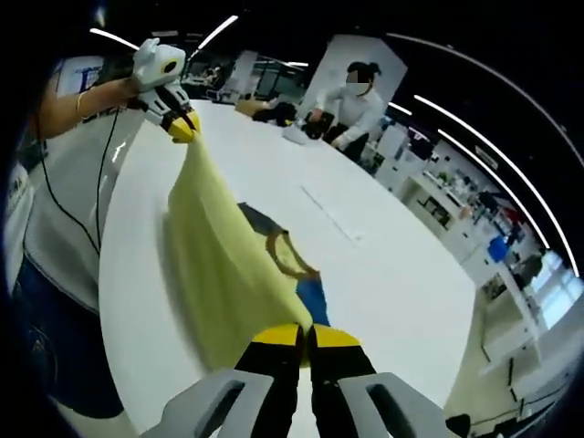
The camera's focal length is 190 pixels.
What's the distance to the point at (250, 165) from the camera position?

Approximately 60.4 cm.

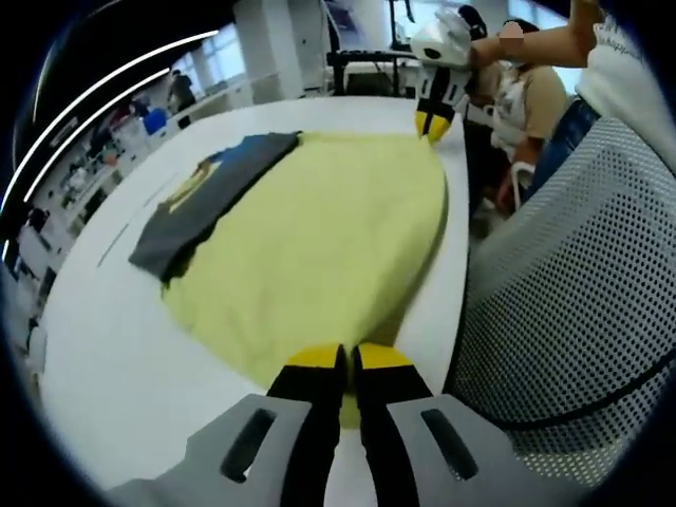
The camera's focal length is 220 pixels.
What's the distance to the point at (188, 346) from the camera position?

Approximately 14.4 cm.

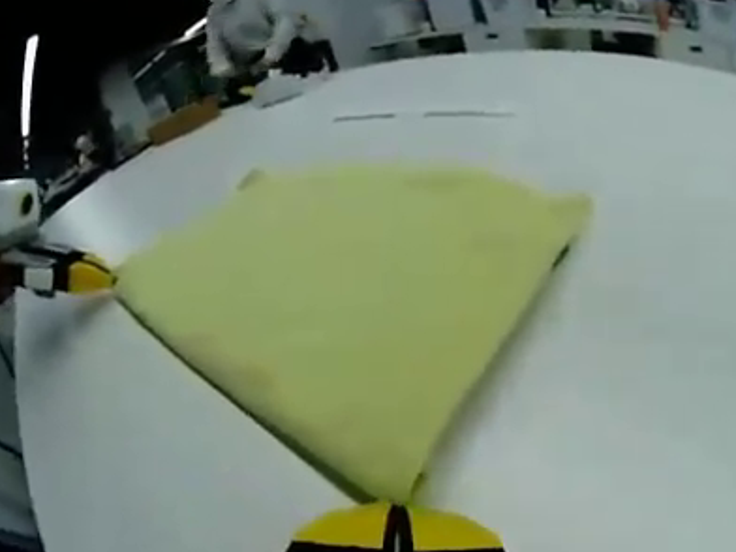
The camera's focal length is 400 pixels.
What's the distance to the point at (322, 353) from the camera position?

Approximately 19.2 cm.

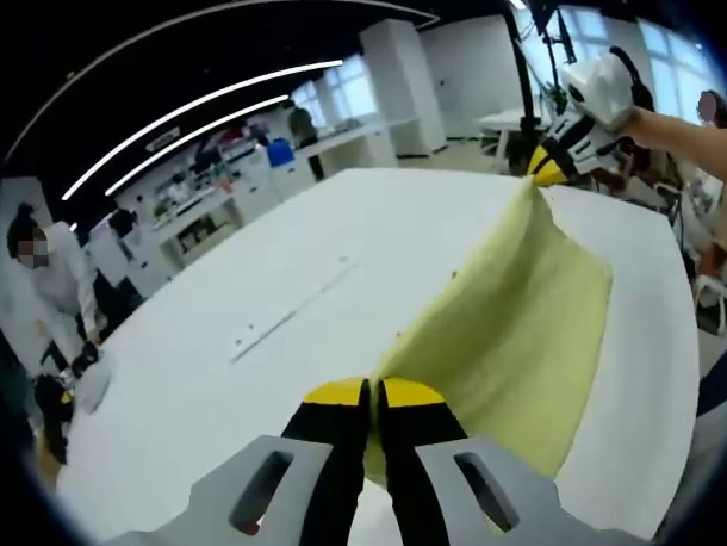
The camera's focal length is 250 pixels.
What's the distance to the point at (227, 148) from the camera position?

Approximately 442.5 cm.

